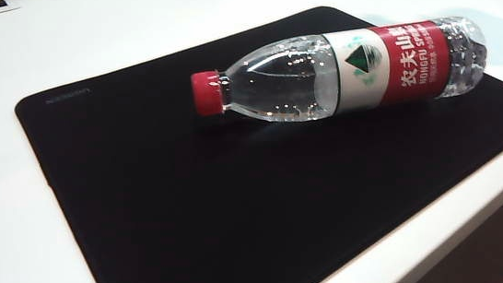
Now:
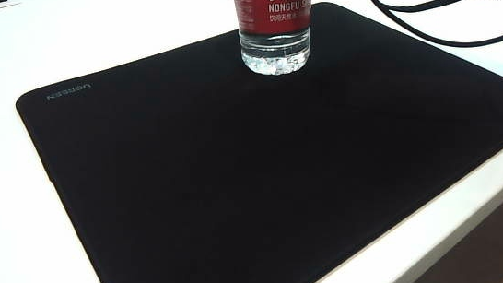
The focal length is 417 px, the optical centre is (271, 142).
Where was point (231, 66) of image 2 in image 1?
hidden
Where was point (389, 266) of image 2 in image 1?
[387, 271]
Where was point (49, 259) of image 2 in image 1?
[48, 265]
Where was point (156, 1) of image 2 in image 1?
[155, 5]
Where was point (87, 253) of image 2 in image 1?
[87, 258]
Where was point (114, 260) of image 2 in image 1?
[113, 266]
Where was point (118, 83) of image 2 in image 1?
[117, 88]
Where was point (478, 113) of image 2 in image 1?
[476, 117]
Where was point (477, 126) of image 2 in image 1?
[475, 130]
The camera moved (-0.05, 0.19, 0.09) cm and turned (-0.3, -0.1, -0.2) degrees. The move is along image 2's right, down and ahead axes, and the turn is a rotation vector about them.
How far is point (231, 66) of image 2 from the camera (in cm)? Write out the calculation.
Match in image 1: hidden, so can't triangulate
Depth by eye ~ 38.4 cm
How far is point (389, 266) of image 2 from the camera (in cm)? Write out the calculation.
Match in image 1: (387, 271)
Lens distortion: small
Corrected for the turn = (387, 271) rotated by (0.3, 0.1, 0.2) degrees = (387, 269)
Shift in y = 269 - 266 = 3 px, too small to triangulate
Depth by eye ~ 22.5 cm
